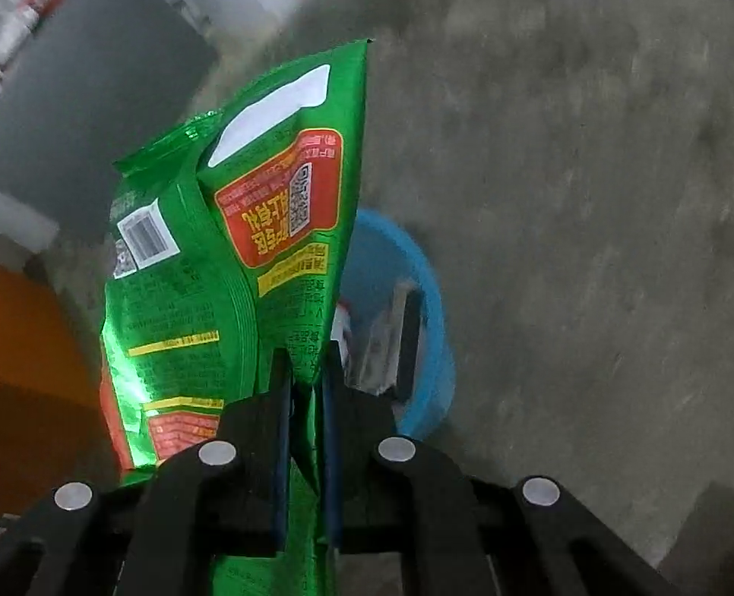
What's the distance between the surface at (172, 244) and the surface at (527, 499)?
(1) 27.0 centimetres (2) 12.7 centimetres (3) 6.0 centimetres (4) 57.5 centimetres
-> 2
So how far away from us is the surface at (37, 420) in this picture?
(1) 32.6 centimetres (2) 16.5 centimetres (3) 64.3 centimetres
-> 3
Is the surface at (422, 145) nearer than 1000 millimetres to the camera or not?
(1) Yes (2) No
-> 1
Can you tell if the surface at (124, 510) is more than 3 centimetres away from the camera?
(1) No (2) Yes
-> 2
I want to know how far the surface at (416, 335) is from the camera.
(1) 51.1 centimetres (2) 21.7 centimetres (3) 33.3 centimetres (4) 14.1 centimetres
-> 3
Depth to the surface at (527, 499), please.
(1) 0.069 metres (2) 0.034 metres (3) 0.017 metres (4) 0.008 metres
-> 1
